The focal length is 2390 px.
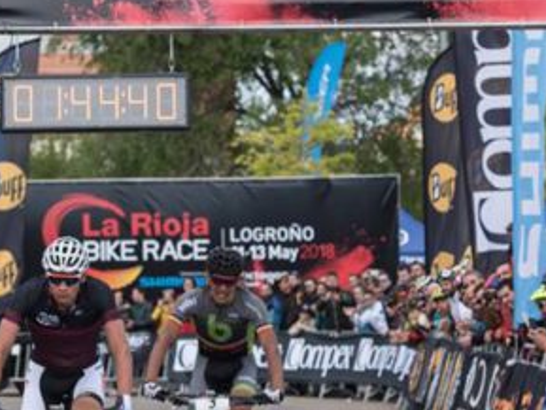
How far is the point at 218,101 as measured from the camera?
63.2 metres

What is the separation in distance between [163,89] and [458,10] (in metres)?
8.24

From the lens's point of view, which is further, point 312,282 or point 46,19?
point 312,282

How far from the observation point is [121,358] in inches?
505

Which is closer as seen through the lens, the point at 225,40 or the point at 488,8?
the point at 488,8

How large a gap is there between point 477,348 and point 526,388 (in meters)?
5.48

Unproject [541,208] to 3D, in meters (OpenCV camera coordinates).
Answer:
(2.59, 0.04, 23.37)

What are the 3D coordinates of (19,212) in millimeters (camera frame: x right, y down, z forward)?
(-3491, 100, 32848)

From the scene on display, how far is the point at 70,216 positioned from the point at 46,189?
0.67 m

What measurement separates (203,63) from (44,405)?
48.4 meters

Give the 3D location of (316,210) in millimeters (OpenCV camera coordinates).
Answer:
(792, 105, 43865)

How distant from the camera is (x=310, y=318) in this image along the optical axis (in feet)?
139

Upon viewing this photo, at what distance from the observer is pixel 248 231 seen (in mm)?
44040

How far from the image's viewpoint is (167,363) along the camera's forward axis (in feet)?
132

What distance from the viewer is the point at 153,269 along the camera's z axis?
4404 cm

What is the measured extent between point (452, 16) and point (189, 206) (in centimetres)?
3038

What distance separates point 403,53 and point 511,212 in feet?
156

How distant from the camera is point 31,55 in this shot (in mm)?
30364

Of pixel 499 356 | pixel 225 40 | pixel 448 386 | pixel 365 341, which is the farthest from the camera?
pixel 225 40

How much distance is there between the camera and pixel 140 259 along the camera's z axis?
4403 cm

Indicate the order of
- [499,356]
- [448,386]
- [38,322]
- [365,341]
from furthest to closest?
[365,341], [448,386], [499,356], [38,322]

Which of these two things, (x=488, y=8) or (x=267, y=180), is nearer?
(x=488, y=8)

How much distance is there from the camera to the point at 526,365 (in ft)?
64.6
